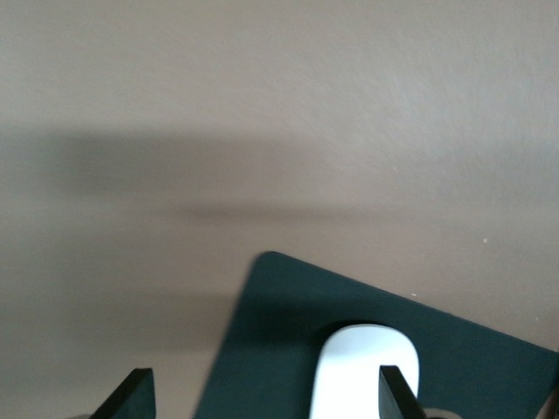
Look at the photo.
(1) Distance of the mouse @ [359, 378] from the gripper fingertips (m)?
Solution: 0.072 metres
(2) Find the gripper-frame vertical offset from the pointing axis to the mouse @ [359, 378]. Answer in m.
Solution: 0.026 metres down
